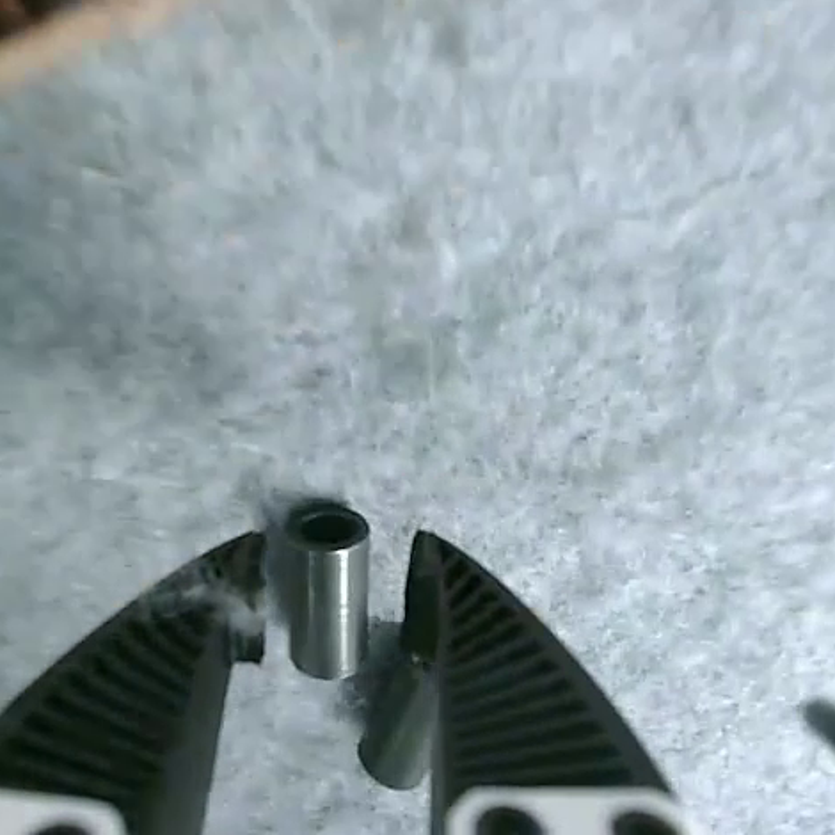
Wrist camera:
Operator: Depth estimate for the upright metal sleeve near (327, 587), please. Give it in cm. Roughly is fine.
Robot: The depth is 17 centimetres.
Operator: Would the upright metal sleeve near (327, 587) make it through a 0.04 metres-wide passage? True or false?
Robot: true
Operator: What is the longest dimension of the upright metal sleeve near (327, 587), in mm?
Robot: close to 39 millimetres
